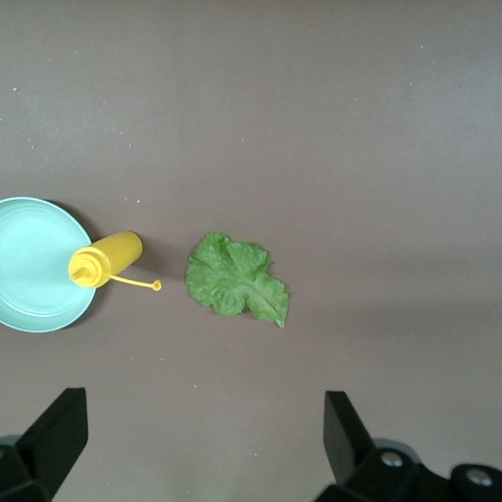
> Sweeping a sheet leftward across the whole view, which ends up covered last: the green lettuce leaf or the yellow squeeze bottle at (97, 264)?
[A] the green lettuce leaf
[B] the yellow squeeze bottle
[B]
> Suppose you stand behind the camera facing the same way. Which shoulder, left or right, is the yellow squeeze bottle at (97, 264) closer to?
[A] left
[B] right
[A]
